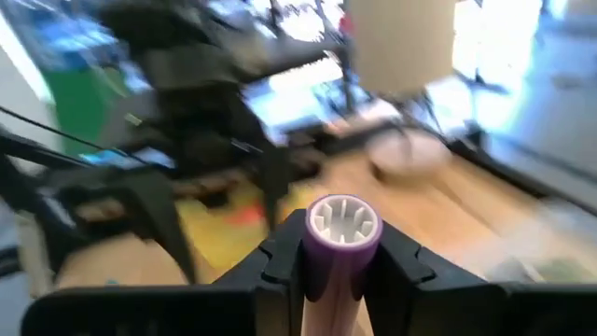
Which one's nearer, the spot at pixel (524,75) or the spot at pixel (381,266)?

spot at pixel (381,266)

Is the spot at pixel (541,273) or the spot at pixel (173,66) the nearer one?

spot at pixel (173,66)

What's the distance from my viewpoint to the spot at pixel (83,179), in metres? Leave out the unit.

0.175

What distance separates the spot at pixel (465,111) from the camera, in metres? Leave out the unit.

2.648

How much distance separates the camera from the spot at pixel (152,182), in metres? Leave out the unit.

0.181

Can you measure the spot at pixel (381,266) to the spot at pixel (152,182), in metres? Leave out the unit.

0.155

